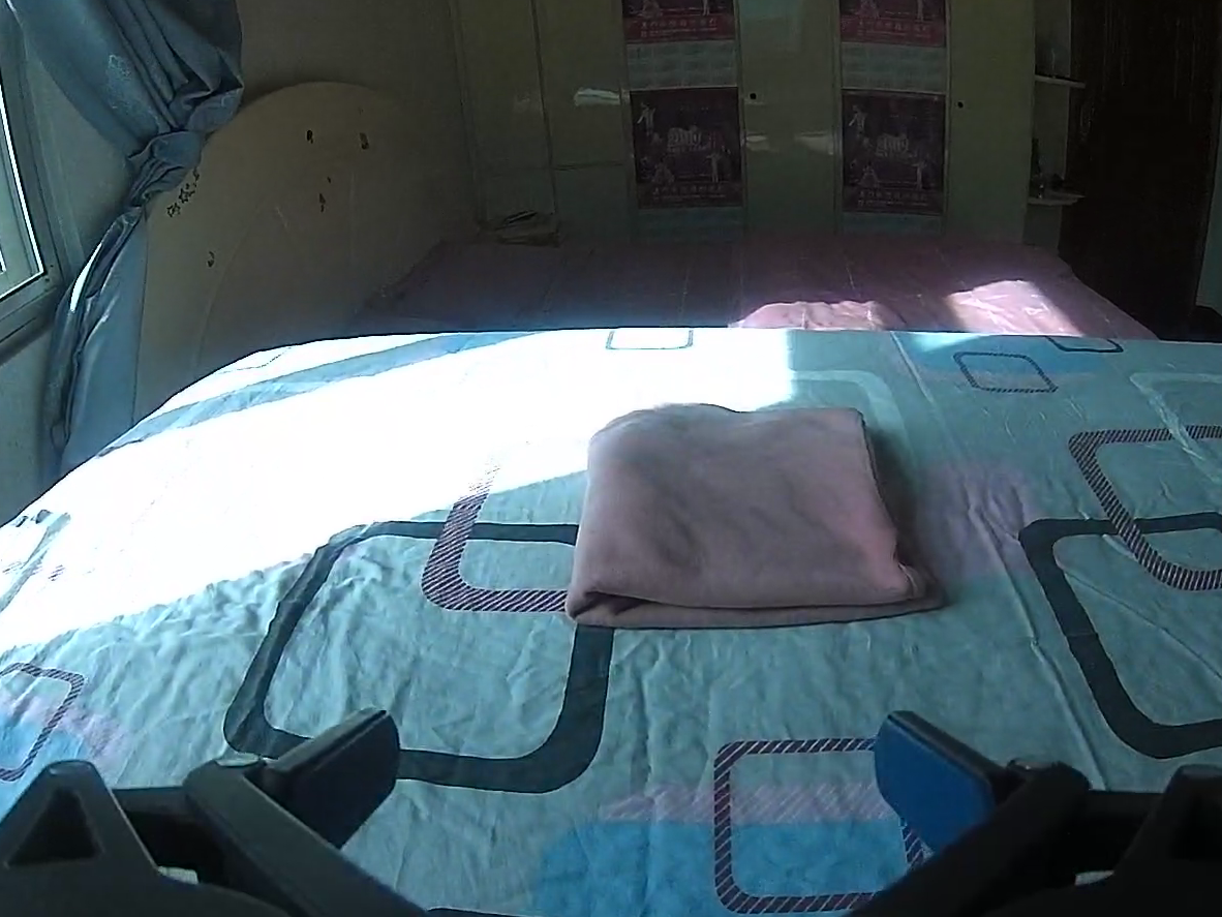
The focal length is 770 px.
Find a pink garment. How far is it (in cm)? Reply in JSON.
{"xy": [739, 520], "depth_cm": 61.5}
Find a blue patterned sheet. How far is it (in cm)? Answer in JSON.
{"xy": [350, 663], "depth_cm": 50.1}
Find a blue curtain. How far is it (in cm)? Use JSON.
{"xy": [110, 42], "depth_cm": 80.8}
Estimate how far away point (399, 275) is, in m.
2.045
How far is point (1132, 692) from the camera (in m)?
0.430
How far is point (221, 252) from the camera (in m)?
1.244
